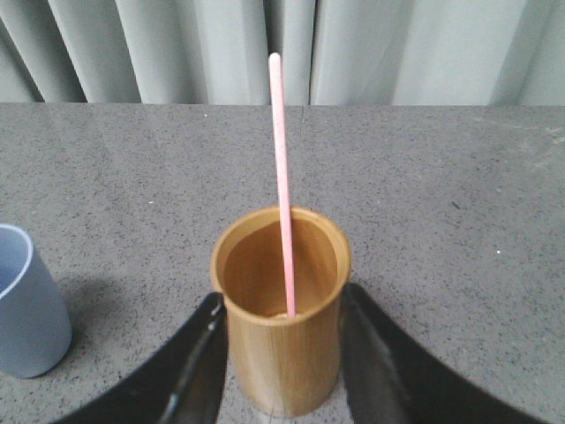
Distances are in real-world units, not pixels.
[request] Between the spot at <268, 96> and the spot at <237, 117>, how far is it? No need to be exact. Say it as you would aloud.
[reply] six centimetres
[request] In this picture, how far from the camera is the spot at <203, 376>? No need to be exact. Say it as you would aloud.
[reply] eight centimetres
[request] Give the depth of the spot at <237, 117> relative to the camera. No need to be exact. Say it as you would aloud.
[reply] fifty-eight centimetres
